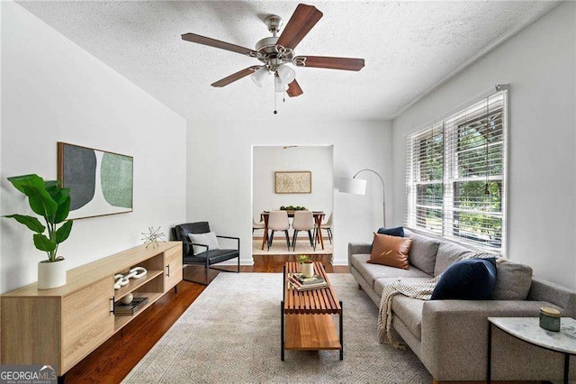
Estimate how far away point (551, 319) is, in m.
1.431
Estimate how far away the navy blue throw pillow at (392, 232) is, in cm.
352.1
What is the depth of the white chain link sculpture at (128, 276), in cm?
268.4
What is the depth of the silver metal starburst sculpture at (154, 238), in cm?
356.6
